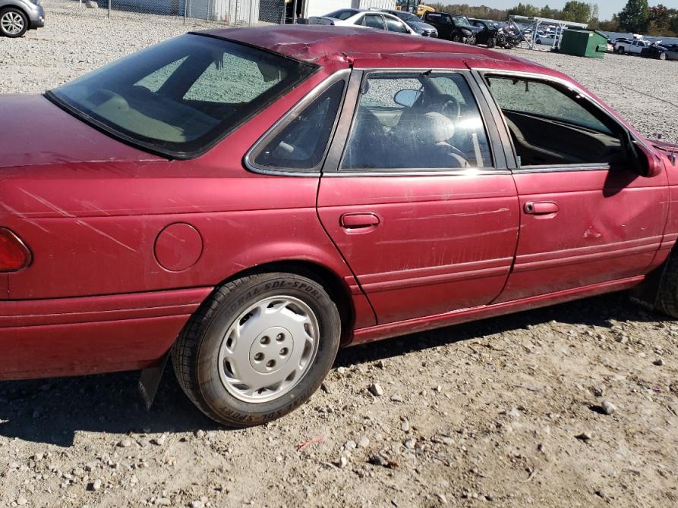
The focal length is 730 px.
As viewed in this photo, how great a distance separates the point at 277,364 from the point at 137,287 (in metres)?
0.72

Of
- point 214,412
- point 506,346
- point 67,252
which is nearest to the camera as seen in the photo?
point 67,252

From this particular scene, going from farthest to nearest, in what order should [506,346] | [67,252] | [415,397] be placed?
[506,346] > [415,397] > [67,252]

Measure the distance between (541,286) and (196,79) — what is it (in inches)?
81.9

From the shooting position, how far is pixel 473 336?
4.24 m

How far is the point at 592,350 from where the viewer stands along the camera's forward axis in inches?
166

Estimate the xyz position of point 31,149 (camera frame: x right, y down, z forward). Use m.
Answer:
(-1.12, -0.38, 2.62)

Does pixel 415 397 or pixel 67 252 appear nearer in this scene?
pixel 67 252

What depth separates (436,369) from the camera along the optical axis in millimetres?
3789

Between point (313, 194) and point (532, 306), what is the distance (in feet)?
5.40

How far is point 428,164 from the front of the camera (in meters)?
3.33

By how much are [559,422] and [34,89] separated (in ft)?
28.1

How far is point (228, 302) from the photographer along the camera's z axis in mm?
2780

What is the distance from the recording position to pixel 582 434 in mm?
3368

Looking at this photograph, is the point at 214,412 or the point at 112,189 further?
the point at 214,412

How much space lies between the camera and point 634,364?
4119 millimetres

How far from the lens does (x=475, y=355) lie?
3991 mm

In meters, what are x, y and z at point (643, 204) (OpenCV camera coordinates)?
(1.71, -0.28, 4.10)

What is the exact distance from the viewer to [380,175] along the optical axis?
3136mm

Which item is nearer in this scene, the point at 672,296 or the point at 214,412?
the point at 214,412

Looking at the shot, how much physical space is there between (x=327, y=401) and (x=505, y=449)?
2.67ft

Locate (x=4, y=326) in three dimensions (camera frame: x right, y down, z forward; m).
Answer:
(-1.13, 0.24, 2.44)

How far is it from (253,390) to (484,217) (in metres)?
1.34
